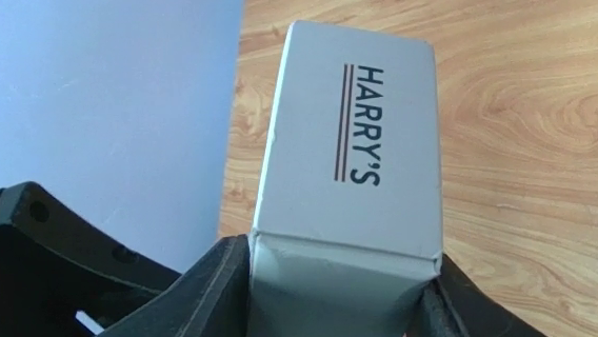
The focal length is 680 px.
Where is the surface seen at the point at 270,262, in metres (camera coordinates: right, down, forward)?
(-0.005, 0.016, 0.115)

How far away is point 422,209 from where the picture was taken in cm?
11.8

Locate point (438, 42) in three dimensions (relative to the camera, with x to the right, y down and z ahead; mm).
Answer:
(92, -82, 442)

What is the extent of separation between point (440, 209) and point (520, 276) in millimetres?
258

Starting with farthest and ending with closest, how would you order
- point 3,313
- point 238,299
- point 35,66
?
point 35,66, point 3,313, point 238,299

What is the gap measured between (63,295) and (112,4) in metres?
0.614

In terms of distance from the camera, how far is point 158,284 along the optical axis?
0.789 feet

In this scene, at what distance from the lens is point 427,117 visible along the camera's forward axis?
133mm

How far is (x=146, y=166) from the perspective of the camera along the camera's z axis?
825 mm

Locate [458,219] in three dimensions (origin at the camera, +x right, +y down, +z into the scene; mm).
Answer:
(96, 31, 405)

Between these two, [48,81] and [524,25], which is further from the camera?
[48,81]

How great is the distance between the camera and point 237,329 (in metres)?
0.124

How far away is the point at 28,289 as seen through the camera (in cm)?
23.1

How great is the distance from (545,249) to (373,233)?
0.837 ft

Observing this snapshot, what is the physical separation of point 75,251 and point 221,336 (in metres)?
0.139

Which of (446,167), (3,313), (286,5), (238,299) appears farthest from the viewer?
(286,5)

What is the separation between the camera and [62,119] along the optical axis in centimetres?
78.3

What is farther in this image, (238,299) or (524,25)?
(524,25)

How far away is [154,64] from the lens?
0.814m

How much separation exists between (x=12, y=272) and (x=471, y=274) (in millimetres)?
256

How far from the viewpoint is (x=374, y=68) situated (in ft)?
0.465

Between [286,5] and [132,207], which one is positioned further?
[132,207]

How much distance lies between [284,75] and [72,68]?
0.698 meters
